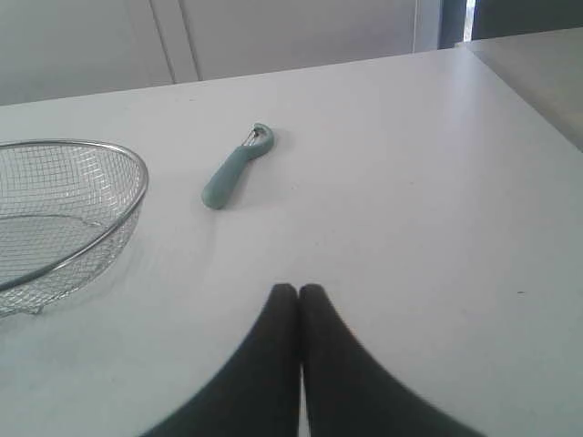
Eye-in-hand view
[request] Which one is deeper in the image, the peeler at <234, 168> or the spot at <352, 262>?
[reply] peeler at <234, 168>
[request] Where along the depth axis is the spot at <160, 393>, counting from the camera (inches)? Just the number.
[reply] 11.2
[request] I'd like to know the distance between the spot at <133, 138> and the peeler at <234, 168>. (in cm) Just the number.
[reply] 18.2
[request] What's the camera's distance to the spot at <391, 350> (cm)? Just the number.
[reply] 28.9
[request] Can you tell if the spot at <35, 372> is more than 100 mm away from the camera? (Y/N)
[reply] Y
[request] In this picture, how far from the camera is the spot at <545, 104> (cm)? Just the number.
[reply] 53.0
